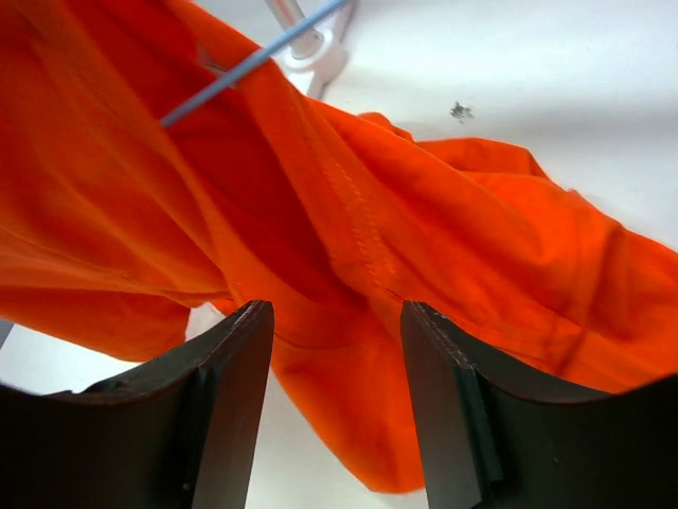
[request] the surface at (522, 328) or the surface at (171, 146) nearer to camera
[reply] Going with the surface at (171, 146).
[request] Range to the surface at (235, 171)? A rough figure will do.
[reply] Maybe 18 centimeters.
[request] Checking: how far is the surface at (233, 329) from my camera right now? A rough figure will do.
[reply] It's roughly 11 centimeters from the lens.
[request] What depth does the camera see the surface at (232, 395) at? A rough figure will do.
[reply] Somewhere near 10 centimeters.
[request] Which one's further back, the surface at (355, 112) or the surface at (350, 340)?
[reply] I think the surface at (355, 112).
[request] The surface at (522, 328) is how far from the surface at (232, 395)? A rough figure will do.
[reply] ~16 centimeters
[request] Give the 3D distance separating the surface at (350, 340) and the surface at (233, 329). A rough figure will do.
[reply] ~11 centimeters
